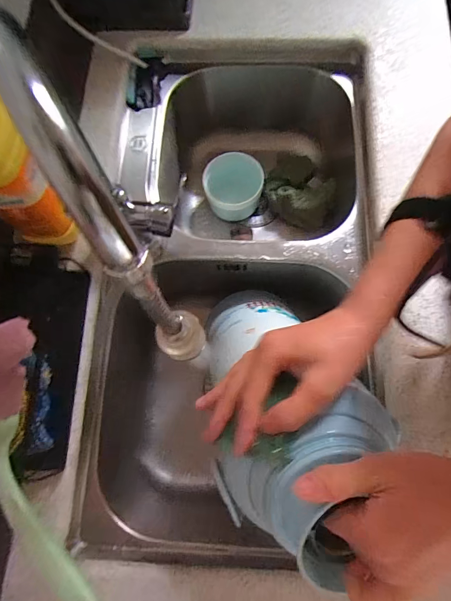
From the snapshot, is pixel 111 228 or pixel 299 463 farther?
pixel 299 463

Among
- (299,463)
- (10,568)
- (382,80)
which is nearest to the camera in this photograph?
(299,463)

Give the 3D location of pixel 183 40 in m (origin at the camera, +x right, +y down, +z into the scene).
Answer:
(-0.066, -0.408, 0.554)

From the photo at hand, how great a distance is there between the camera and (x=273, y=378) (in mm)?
267

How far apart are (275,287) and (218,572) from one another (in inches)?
14.90

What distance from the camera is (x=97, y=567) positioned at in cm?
37.3

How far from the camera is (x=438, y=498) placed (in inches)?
7.98

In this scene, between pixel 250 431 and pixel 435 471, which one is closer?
pixel 435 471

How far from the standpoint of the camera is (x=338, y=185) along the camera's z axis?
2.123 ft

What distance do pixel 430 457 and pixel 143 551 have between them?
1.099 feet

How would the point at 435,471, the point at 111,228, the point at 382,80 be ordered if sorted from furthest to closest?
the point at 382,80, the point at 435,471, the point at 111,228

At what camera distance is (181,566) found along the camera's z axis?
0.375 meters

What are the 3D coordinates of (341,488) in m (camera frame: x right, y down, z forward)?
(0.071, 0.115, 0.216)

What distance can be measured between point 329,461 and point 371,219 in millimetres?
337

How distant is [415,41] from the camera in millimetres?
529

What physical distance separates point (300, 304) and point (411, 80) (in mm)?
365

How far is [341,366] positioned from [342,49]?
0.535 m

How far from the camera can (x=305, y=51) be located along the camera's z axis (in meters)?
0.551

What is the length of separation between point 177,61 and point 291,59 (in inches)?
7.23

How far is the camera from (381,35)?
1.755ft

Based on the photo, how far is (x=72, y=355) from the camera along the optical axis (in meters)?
0.414

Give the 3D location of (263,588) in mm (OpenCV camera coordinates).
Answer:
(39, 295, 362)

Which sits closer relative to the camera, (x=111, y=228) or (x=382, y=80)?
(x=111, y=228)
